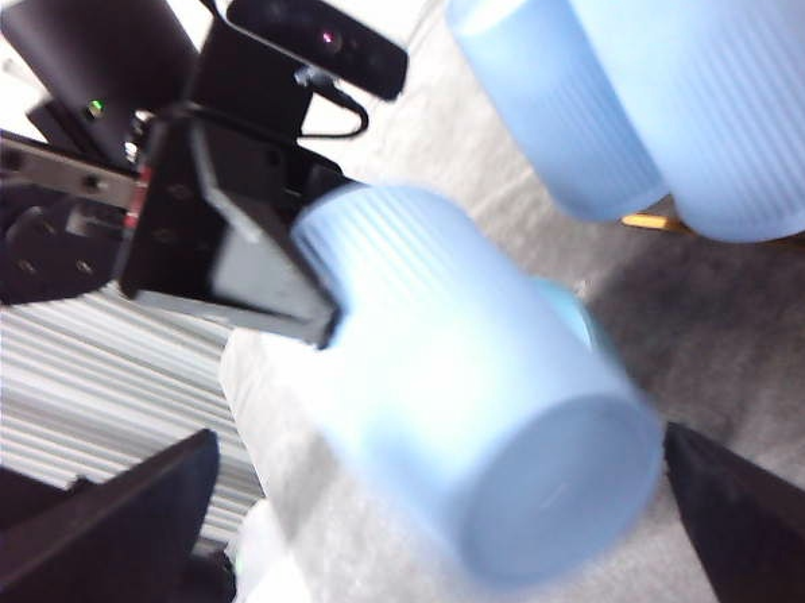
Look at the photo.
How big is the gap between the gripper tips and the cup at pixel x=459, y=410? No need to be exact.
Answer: 0.02 metres
